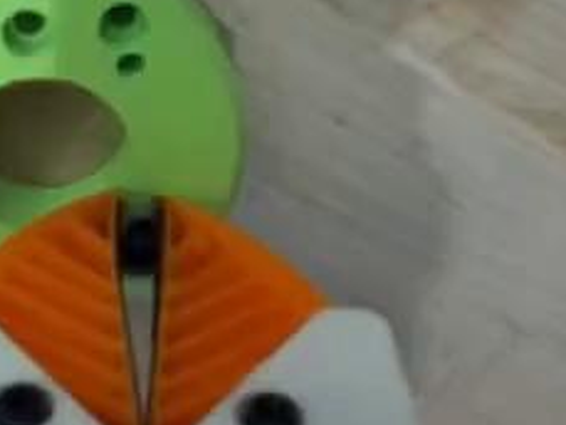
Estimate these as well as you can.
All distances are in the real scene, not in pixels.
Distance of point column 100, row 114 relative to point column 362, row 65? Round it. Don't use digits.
six centimetres
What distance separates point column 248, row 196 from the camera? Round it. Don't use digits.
twenty-three centimetres
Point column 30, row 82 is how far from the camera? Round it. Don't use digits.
twenty centimetres
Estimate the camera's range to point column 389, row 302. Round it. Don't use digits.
twenty-five centimetres
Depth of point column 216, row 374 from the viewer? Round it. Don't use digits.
fifteen centimetres
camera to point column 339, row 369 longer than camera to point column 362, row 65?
no
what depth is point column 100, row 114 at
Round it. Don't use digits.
twenty centimetres
